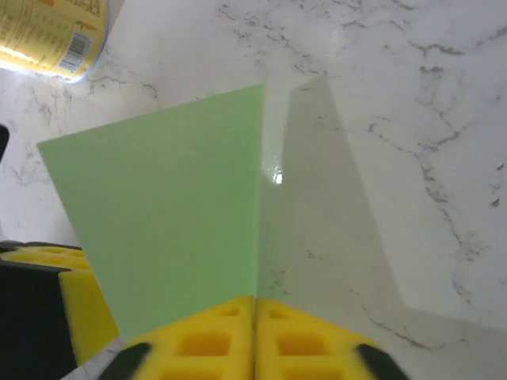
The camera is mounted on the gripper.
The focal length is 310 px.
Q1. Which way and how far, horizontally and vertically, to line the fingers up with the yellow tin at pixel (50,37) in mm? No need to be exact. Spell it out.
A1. one hundred twenty-five millimetres to the left, seventy-nine millimetres up

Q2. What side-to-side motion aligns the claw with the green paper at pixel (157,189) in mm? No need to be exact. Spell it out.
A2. thirty-seven millimetres to the left

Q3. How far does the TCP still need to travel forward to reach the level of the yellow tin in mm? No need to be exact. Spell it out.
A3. one hundred thirty-seven millimetres

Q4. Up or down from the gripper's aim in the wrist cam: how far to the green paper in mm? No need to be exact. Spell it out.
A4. twenty-three millimetres up

